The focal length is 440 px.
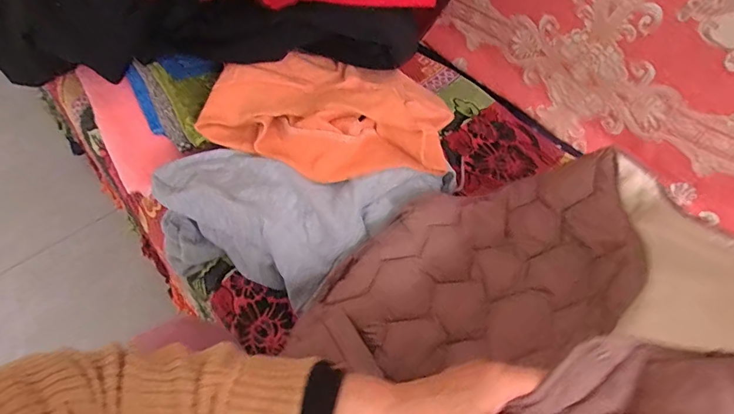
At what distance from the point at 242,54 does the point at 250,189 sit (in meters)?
0.190

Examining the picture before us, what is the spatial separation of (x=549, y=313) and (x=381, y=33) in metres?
0.361

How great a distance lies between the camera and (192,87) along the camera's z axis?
583 mm

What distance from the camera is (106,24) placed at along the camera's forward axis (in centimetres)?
57.3

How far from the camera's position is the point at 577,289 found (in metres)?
0.454

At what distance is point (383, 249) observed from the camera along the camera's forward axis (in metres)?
0.454

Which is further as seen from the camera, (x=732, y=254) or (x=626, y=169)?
(x=626, y=169)

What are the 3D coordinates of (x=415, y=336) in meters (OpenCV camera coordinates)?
(0.046, 0.124, 0.425)

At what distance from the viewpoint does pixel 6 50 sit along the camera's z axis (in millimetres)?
575

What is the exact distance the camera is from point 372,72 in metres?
0.555

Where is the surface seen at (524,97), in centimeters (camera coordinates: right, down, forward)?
(25.5, -17.7, 71.9)

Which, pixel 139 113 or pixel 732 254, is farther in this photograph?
pixel 139 113

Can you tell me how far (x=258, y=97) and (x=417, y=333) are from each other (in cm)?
32.5

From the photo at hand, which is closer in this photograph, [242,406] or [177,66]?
[242,406]

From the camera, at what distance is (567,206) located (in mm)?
494

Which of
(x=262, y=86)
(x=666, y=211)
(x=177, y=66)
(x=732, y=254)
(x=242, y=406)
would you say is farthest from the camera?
(x=177, y=66)

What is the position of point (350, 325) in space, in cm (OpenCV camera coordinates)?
(-1.6, 11.3, 42.3)

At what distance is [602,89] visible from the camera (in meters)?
0.612

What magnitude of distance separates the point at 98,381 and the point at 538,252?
418mm

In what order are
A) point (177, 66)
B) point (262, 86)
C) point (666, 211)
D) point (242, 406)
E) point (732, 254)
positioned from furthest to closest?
point (177, 66)
point (262, 86)
point (666, 211)
point (732, 254)
point (242, 406)

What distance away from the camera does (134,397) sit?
10.76 inches

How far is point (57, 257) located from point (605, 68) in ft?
3.814

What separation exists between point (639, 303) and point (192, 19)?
595 mm
